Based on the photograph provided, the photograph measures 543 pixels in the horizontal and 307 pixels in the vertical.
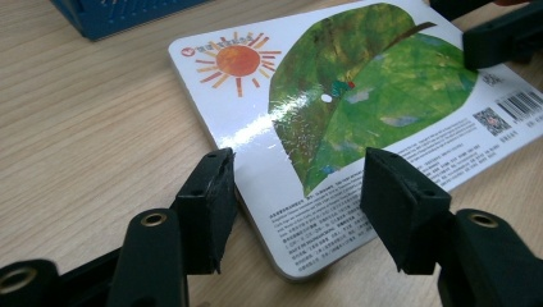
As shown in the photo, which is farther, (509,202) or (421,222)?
(509,202)

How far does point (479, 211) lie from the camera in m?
0.064

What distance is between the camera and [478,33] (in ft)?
0.473

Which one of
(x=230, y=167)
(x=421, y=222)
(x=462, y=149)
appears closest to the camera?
(x=421, y=222)

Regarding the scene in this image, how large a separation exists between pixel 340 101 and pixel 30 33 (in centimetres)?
16.5

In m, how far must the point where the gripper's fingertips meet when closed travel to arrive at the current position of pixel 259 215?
0.026

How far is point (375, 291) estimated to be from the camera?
10.3 centimetres

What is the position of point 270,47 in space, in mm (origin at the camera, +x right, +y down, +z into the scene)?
(0, -57, 149)

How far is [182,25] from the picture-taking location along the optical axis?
16.7 cm

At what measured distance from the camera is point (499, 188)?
0.448 feet

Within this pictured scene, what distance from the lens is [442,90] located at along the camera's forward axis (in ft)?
0.495

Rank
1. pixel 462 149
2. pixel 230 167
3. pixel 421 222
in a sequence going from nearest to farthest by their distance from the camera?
pixel 421 222
pixel 230 167
pixel 462 149

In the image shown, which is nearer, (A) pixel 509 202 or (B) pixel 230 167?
(B) pixel 230 167

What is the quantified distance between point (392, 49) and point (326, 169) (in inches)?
4.10

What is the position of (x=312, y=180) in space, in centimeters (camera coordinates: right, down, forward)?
(1.5, 1.0, 10.1)

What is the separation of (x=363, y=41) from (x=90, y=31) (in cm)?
15.0

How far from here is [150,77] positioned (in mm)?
142

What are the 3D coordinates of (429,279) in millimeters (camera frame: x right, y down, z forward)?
(60, 48, 106)

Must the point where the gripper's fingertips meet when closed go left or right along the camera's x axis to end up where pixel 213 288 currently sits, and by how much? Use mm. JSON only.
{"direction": "left", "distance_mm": 30}

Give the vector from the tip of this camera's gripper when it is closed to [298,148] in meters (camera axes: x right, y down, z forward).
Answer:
(0.001, -0.010, -0.005)

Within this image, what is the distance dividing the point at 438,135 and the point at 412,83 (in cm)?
3.6

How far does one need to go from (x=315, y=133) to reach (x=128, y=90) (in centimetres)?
9.4

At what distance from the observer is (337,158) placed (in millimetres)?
107

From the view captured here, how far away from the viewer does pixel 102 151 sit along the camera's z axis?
0.117 metres

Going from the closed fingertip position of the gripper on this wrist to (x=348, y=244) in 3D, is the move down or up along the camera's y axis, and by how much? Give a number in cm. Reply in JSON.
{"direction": "down", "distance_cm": 2.3}

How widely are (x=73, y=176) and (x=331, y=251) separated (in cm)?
10.3
